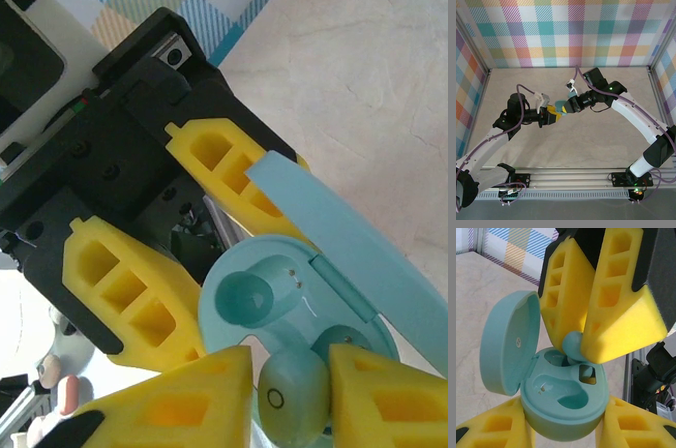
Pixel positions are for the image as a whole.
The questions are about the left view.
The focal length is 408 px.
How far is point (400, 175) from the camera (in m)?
0.390
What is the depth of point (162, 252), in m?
0.147
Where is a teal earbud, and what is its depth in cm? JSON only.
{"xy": [294, 393], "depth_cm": 7.9}
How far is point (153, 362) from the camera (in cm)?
11.0
